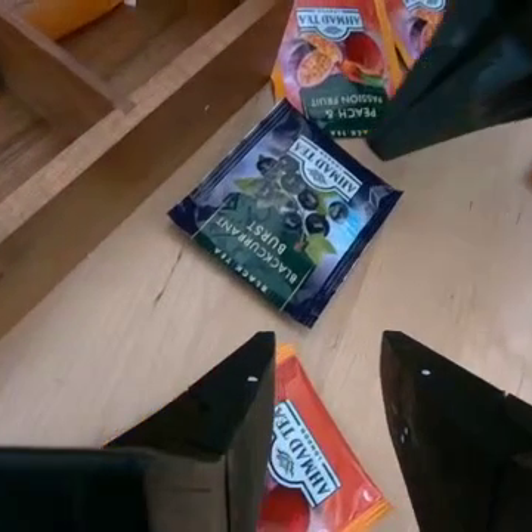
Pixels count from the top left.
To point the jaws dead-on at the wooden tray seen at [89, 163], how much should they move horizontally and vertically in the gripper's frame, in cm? 5.7 cm left and 3.9 cm up.
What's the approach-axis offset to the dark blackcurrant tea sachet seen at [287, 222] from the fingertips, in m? 0.080 m.
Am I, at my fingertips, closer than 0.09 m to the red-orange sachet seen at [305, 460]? Yes.
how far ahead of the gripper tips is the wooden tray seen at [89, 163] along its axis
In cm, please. 2.9 cm.
